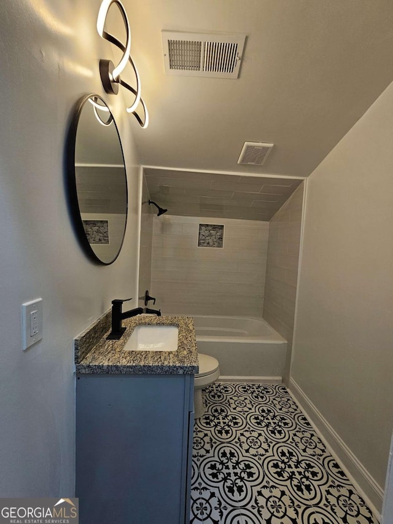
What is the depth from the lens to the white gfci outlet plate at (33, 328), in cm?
60.3
